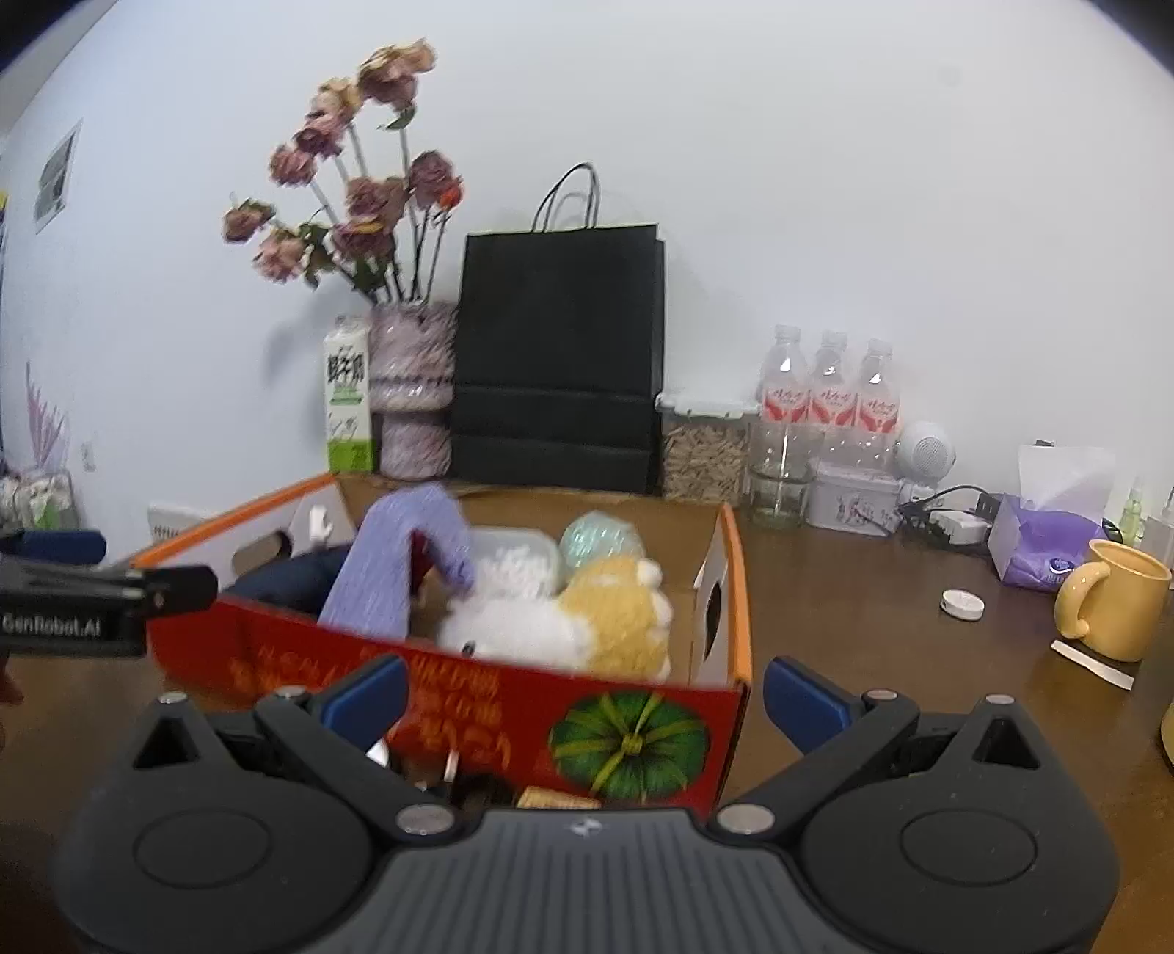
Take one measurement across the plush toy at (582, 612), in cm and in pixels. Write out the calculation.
Real size ≈ 11.1 cm
Opposite edges: (452, 603), (670, 619)
Size in pixels = √((670 - 452)² + (619 - 603)²) = 219 px
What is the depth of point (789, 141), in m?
0.546
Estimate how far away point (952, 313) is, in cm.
56.3
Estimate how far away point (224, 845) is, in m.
0.043
